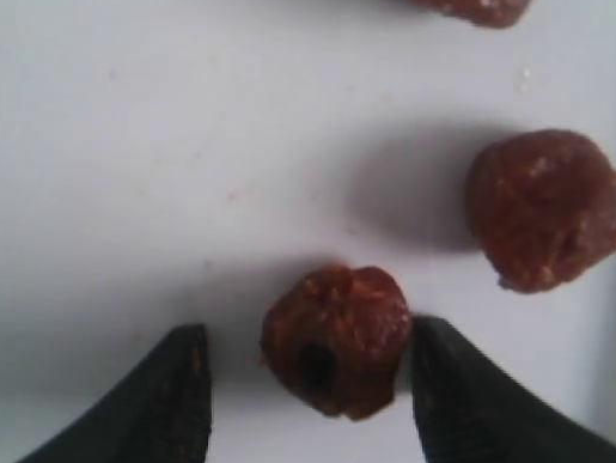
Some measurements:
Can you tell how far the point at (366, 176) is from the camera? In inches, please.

4.3

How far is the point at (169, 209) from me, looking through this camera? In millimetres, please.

111

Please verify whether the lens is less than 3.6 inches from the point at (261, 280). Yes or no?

no

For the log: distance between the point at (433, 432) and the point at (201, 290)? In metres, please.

0.051

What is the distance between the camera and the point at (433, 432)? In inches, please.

4.2

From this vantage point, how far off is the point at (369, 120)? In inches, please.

4.1

